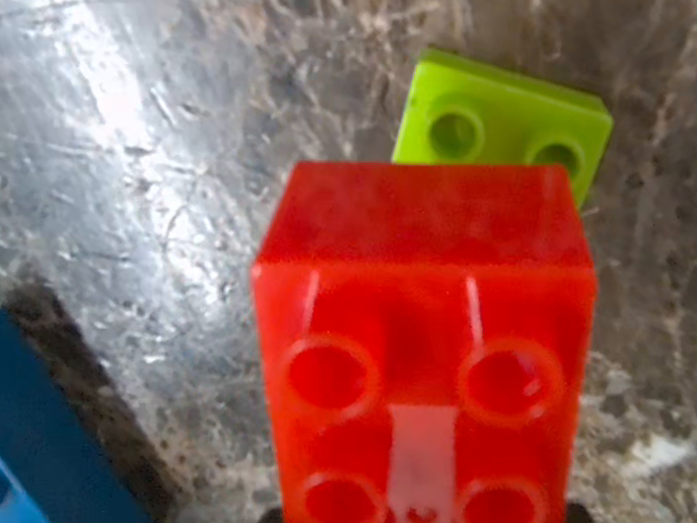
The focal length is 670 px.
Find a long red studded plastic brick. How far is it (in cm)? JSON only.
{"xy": [424, 287], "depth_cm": 6.2}
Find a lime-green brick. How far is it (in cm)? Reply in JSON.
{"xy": [483, 114], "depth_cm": 10.4}
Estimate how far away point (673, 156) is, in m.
0.115
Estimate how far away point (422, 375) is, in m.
0.066
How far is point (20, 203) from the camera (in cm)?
12.3
